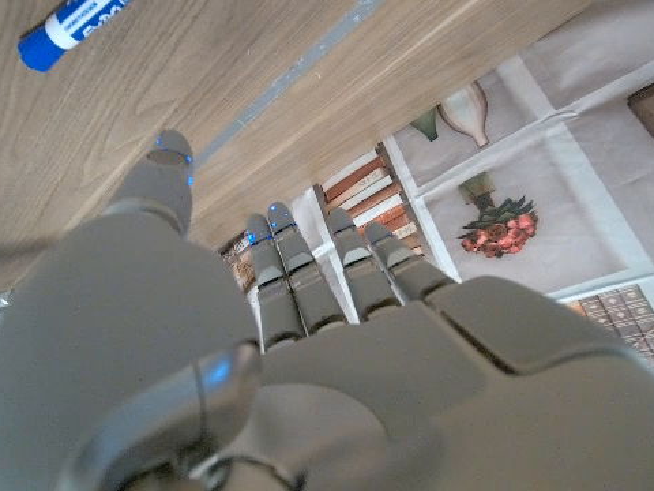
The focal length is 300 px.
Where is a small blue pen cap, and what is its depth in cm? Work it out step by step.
Pixel: (40, 49)
Edge pixels: (25, 63), (51, 39)
Size in the image = sqrt((51 - 25)^2 + (63 - 39)^2) = 35 px
Physical size ≈ 2.4 cm
Distance from the camera = focal length * physical size / size in the image = 300 * 2.4 / 35 = 20.6 cm
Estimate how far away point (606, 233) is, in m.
0.366
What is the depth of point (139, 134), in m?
0.312
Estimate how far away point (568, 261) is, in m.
0.387
